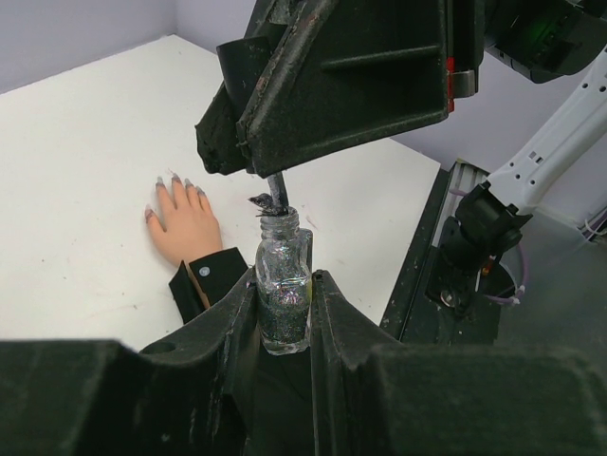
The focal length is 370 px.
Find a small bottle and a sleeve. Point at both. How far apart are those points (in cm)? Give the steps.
Small bottle: at (283, 273), depth ≈ 12.4 cm
Sleeve: at (218, 271), depth ≈ 43.2 cm
Gap across the image ≈ 9.9 cm
Depth gap = 43.2 - 12.4 = 30.8 cm
Straight-line distance = √(gap across the image² + depth gap²) = √(9.9² + 30.8²) = 32.4 cm
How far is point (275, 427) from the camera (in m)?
0.339
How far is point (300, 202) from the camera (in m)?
0.608
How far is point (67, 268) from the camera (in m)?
0.435
